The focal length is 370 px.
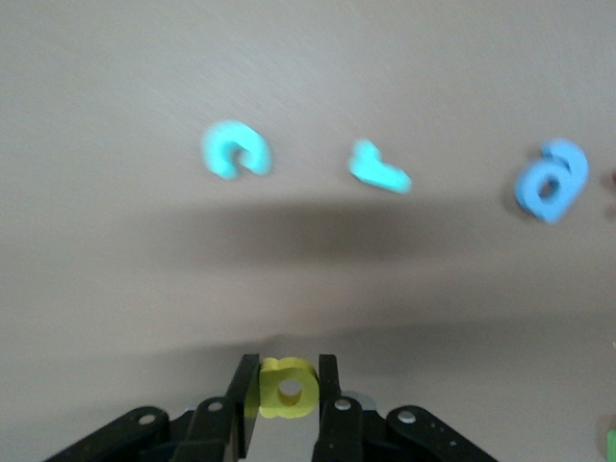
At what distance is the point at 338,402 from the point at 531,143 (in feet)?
0.474

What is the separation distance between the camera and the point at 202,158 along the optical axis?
0.553 feet

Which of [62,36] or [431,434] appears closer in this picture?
[431,434]

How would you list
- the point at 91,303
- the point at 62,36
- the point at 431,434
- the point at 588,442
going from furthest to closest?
1. the point at 588,442
2. the point at 91,303
3. the point at 62,36
4. the point at 431,434

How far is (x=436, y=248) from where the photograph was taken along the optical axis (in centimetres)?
18.1

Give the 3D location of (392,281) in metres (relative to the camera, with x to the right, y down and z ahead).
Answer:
(0.040, 0.023, 0.183)

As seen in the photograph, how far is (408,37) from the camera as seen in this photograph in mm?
161

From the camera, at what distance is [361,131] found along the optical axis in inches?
6.63

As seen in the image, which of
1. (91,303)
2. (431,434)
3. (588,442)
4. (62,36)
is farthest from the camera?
(588,442)

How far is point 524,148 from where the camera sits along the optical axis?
17.2cm

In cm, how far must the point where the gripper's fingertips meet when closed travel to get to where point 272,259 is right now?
5.3

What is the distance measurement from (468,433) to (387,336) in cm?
7.6

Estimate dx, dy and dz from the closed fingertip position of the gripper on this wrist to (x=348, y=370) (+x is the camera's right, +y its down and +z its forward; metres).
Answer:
(0.030, 0.007, 0.028)

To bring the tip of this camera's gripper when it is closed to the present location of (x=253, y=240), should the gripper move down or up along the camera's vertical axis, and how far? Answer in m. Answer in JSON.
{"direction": "up", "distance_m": 0.060}

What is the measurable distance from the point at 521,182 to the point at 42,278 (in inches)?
9.06

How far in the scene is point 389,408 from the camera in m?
0.198

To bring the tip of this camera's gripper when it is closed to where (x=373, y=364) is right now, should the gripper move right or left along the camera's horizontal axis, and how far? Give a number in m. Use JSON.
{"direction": "right", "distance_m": 0.043}

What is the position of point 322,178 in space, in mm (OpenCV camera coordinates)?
(5, -26, 172)

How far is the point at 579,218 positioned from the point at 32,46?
0.853ft

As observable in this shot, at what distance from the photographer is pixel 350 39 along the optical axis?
16.0cm

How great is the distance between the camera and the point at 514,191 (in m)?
0.176

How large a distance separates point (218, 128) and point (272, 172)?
0.100ft

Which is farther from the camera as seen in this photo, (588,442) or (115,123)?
(588,442)

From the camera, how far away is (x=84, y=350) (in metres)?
0.185

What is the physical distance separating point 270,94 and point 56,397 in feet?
0.609

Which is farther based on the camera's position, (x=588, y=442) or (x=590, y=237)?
(x=588, y=442)

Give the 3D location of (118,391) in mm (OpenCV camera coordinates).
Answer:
(-99, 80, 190)
